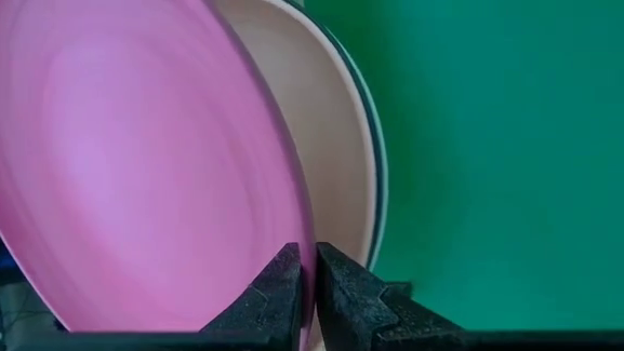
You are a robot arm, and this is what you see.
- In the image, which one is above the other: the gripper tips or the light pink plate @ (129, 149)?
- The light pink plate @ (129, 149) appears above the gripper tips in the image.
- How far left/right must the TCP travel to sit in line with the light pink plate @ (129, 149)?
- 8.1 cm to the left, approximately.
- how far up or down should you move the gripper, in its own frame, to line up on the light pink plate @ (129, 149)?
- It's 2.1 cm up in the gripper's frame.
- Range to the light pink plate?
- Around 16.2 cm.
